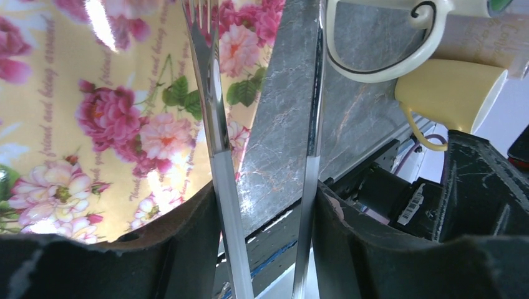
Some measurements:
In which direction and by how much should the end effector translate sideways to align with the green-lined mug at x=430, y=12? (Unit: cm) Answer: From here, 8.8 centimeters right.
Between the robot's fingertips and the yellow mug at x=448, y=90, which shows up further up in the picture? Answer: The yellow mug at x=448, y=90 is further up in the picture.
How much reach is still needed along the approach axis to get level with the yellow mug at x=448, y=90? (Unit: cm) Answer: Estimated 17.6 centimeters.
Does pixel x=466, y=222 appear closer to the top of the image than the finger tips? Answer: No.
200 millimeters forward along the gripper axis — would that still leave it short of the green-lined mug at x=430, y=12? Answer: no
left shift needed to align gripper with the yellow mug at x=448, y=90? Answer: no
